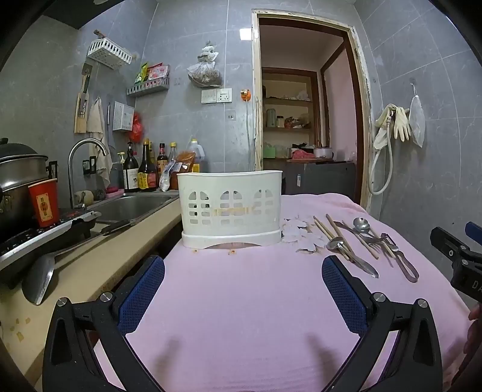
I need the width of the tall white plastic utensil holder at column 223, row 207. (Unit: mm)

I'd put it at 116 millimetres.

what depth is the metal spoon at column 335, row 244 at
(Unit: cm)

Close to 30.0 centimetres.

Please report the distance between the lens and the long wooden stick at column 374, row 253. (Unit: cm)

Around 25.6 centimetres.

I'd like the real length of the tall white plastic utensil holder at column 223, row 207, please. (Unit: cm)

17.6 centimetres or so.

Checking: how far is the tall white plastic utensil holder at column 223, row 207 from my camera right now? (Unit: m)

It's roughly 0.301 metres from the lens.

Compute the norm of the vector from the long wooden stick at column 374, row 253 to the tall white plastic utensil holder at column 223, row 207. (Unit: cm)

Somewhere around 27.9 centimetres.

